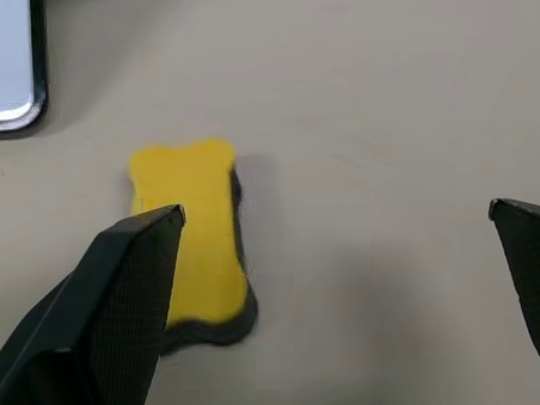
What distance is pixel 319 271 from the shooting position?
0.152 meters

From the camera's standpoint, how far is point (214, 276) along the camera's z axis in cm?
13.4

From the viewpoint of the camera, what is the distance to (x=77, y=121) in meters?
0.183

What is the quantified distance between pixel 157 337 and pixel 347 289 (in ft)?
0.245

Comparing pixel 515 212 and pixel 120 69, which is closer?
pixel 515 212

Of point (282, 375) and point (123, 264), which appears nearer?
point (123, 264)

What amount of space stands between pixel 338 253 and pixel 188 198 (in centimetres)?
5.1

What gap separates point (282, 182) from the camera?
0.559ft

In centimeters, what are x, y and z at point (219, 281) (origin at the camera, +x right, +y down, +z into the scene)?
(-1.4, 2.2, 13.3)

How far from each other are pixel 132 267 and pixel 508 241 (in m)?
0.074

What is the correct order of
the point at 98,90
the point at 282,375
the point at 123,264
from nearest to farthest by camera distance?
the point at 123,264
the point at 282,375
the point at 98,90

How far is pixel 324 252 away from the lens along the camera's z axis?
0.511 feet

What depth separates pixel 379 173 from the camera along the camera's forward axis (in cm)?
17.2

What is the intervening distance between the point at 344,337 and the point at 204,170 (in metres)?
0.067

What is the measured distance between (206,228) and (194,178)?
1.9 centimetres

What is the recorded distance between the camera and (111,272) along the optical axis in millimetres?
69

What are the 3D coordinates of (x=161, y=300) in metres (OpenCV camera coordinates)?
(-0.020, 0.018, 0.091)

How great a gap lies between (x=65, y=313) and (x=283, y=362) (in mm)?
86

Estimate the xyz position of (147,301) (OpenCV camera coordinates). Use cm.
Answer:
(-2.1, 1.7, 8.2)

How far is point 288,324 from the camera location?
144 mm

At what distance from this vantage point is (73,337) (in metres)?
0.060

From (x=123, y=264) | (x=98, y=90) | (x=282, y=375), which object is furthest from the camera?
(x=98, y=90)
